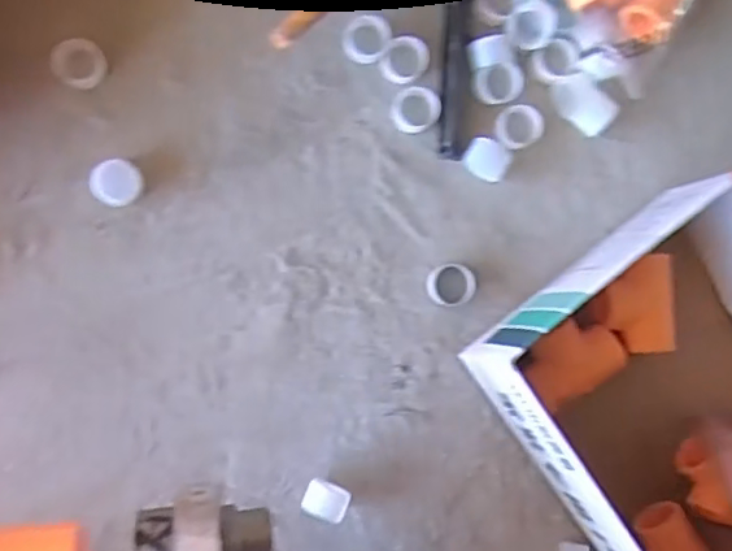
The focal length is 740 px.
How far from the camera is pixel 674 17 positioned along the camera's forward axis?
1.594 feet

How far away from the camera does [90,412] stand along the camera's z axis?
0.478 metres

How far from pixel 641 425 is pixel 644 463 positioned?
0.027 meters

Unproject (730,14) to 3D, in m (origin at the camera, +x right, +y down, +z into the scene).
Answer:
(0.257, -0.184, 0.523)

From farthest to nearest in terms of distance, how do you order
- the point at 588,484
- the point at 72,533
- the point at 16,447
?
the point at 16,447 > the point at 588,484 > the point at 72,533

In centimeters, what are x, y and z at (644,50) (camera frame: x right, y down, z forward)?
(18.0, -14.6, 48.0)

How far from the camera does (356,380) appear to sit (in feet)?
1.640

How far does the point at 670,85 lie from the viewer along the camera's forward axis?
20.81 inches

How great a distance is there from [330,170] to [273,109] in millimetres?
56

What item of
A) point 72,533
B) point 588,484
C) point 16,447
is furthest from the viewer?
point 16,447

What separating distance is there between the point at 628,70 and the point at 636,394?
8.60 inches

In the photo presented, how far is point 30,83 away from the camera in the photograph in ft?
1.526

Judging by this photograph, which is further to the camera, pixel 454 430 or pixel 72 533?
pixel 454 430

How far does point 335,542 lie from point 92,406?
18.2 centimetres

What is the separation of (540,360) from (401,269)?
10.9cm

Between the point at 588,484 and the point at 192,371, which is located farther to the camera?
the point at 192,371

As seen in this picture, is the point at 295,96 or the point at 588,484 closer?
the point at 588,484

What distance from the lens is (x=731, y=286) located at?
51.0cm

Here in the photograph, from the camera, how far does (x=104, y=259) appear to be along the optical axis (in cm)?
48.1

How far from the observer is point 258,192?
495 mm

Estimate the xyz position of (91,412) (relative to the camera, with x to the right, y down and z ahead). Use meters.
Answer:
(-0.177, 0.088, 0.478)

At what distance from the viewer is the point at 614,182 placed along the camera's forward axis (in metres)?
0.526

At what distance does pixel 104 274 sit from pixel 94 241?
0.075 feet
